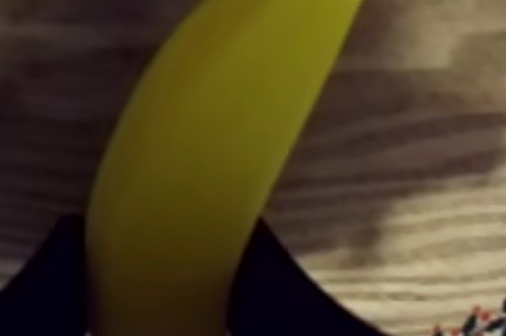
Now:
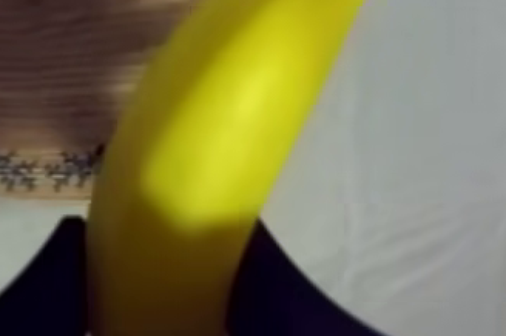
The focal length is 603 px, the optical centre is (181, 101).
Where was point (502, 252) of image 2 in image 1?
out of view
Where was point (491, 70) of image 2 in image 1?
out of view
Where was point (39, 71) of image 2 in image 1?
hidden
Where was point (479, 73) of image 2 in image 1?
out of view
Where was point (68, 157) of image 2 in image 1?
out of view
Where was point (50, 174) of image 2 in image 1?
out of view
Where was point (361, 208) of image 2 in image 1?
out of view
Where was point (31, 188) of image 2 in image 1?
out of view
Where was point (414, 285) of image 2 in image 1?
out of view
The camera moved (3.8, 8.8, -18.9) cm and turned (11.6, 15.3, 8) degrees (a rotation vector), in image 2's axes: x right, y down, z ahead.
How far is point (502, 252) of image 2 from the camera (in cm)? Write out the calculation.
Match in image 1: out of view, so can't triangulate
Depth ≈ 49.2 cm
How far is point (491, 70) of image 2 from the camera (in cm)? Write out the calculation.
Match in image 1: out of view, so can't triangulate
Depth ≈ 43.5 cm
